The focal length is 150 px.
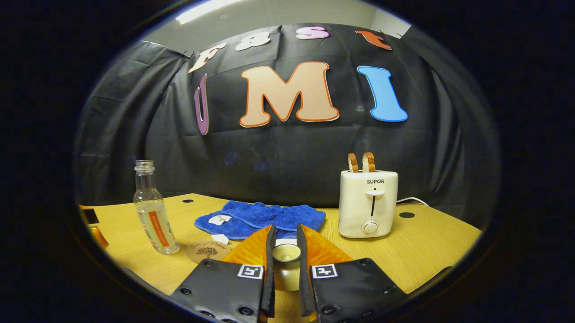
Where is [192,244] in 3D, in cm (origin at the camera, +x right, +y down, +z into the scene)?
(-21.1, 19.7, 21.4)

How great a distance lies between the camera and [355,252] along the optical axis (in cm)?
21.2

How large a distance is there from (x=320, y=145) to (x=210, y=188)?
22.07 inches

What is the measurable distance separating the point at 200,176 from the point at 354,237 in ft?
2.35

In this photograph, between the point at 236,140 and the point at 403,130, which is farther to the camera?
the point at 236,140

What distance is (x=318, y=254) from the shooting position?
7.7 centimetres

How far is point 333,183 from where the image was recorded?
48.9cm

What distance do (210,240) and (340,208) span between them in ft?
1.04

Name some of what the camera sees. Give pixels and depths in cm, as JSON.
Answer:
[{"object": "white toaster", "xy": [368, 204], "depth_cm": 24.4}, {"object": "blue towel", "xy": [261, 219], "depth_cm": 34.2}, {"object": "teacup lid", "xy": [286, 252], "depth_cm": 9.3}, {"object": "round cork coaster", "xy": [208, 251], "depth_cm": 20.1}]

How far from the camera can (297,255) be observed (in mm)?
88

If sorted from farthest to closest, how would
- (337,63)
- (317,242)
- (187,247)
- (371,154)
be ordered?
(337,63), (371,154), (187,247), (317,242)

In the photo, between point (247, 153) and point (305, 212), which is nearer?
point (305, 212)

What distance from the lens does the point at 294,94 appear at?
0.46 metres

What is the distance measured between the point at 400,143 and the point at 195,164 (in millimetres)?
921

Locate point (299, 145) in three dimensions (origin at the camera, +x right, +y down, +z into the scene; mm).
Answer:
(39, -82, 493)

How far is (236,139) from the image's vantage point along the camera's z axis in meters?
0.54

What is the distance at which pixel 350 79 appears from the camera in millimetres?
423

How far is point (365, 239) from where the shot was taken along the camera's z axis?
253 mm
